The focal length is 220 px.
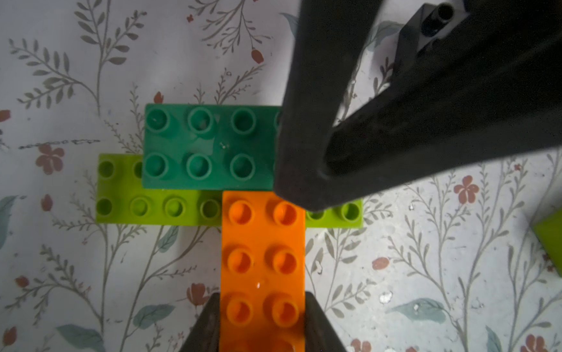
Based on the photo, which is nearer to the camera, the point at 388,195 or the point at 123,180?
the point at 123,180

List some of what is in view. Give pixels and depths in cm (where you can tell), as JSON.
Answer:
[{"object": "orange brick", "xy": [261, 257], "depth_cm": 7.7}, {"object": "lime green brick", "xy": [121, 203]}, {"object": "dark green brick", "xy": [205, 145]}]

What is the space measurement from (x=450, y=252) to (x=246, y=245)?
0.385 ft

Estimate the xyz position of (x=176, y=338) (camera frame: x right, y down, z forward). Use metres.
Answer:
(-0.055, 0.081, 0.109)

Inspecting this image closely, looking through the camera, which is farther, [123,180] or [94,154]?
[94,154]

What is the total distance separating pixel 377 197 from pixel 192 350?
107 mm

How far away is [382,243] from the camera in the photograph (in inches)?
4.80

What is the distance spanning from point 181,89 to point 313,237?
0.344ft

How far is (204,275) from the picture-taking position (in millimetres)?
112

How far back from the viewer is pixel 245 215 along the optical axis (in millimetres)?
78

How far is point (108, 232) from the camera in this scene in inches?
4.33

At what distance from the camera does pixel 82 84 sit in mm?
114

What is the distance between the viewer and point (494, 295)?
0.126m

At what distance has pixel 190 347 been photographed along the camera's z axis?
0.202 ft

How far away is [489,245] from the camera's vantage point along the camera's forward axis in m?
0.127

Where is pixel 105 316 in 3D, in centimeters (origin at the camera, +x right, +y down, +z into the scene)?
(-9.4, 7.1, 10.8)

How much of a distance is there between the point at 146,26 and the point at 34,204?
11.1cm
